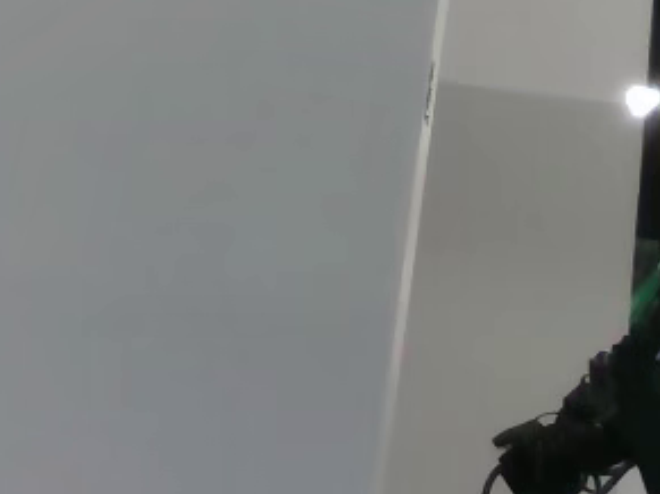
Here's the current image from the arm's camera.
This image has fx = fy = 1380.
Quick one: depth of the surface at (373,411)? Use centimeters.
approximately 87.4 centimeters

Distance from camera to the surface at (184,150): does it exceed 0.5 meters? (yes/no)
yes

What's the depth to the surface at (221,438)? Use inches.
approximately 34.1 inches

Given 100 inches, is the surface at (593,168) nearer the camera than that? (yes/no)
yes

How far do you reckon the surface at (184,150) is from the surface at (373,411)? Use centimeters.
approximately 22.0 centimeters

